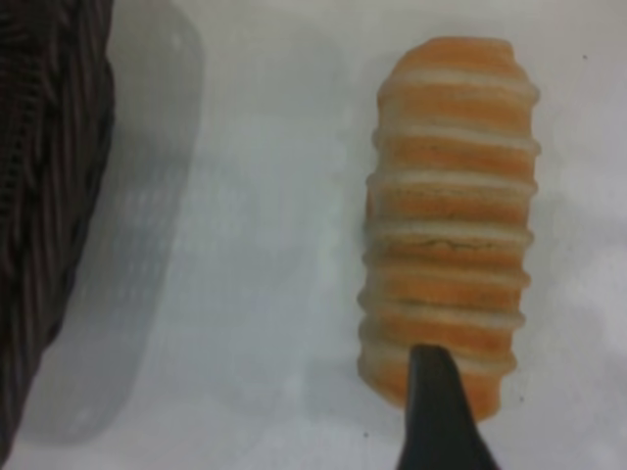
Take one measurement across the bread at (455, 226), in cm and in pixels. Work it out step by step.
Real size: about 6.3 cm
Edges: (366, 219), (531, 233)
Apparent size = sqrt((531 - 366)^2 + (233 - 219)^2) = 166 px
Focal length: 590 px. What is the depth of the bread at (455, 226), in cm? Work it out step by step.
Depth = focal length * real size / apparent size = 590 * 6.3 / 166 = 22.4 cm
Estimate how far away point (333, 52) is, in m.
0.268
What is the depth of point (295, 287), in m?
0.262
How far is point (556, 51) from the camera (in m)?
0.262
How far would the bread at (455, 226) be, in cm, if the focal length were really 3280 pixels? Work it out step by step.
Depth = focal length * real size / apparent size = 3280 * 6.3 / 166 = 124.5 cm
